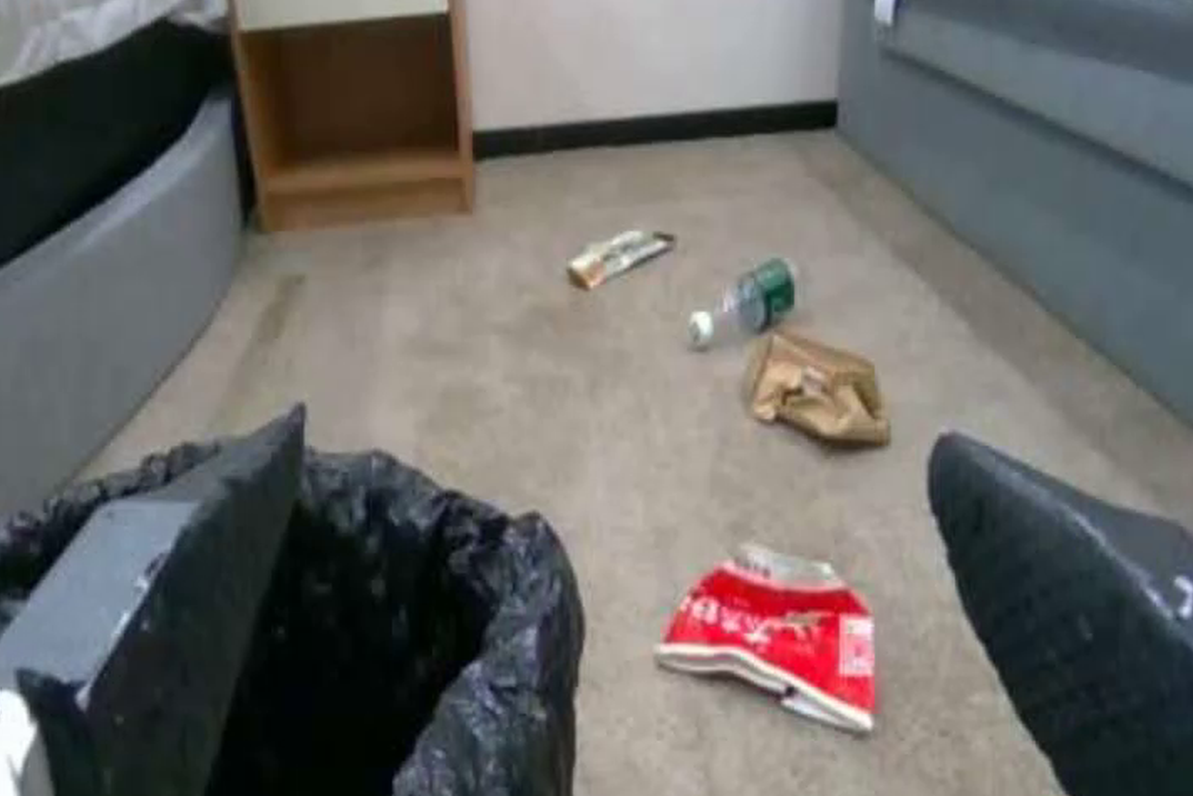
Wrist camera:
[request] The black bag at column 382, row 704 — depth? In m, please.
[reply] 0.384 m.
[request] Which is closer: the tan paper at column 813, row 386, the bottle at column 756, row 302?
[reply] The tan paper.
